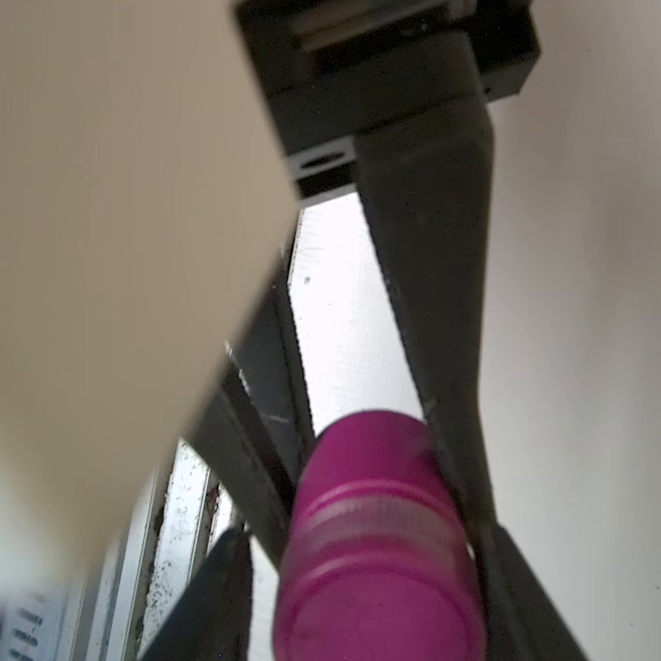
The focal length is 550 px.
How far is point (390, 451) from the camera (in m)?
0.100
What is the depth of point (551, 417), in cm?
24.9
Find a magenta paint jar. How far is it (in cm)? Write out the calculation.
Location: (381, 636)
Edge pixels: (279, 580), (471, 559)
Apparent size = √((471 − 279)² + (580 − 559)²) = 193 px
Real size ≈ 3.0 cm
Distance = focal length × real size ÷ apparent size = 550 × 3.0 ÷ 193 = 8.5 cm
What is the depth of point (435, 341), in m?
0.090
